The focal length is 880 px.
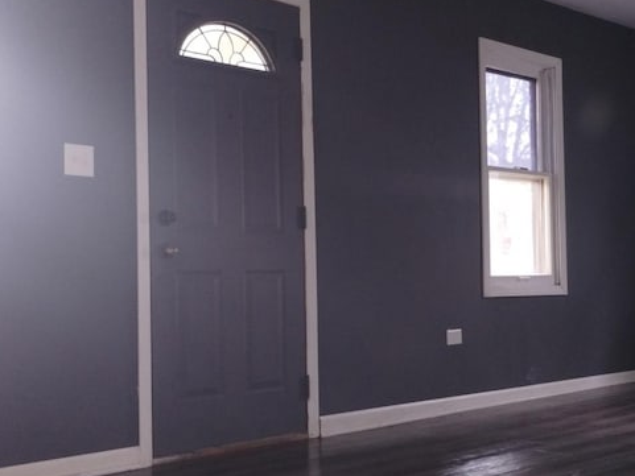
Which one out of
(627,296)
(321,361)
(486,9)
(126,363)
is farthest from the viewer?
(627,296)

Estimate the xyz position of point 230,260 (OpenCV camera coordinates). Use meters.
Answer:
(-0.43, 0.11, 4.33)

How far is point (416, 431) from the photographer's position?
186 inches

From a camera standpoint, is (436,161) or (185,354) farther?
(436,161)

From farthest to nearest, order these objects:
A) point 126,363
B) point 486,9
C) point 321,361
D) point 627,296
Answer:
point 627,296 > point 486,9 > point 321,361 > point 126,363

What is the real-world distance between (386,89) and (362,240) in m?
0.92

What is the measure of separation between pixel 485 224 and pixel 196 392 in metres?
2.44

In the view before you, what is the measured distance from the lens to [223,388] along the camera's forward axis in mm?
4256

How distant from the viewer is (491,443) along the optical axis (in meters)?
4.32

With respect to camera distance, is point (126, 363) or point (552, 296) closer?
point (126, 363)

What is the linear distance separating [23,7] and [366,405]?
8.90ft

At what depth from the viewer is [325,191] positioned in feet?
15.8

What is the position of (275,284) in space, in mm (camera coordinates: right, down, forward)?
(-217, 238, 4523)

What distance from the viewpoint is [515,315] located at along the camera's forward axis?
5873 millimetres

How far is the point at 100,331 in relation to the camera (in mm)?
3841

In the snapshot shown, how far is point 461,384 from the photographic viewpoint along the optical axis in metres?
5.47

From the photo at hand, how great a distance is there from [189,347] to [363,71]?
1.94 meters

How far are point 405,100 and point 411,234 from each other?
0.80 meters

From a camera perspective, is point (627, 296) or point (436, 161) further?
point (627, 296)

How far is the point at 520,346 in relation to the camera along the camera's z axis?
5.88 metres

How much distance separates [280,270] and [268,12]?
134cm

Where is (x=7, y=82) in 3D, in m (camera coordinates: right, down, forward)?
(-1.27, -0.64, 3.62)

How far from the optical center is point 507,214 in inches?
239
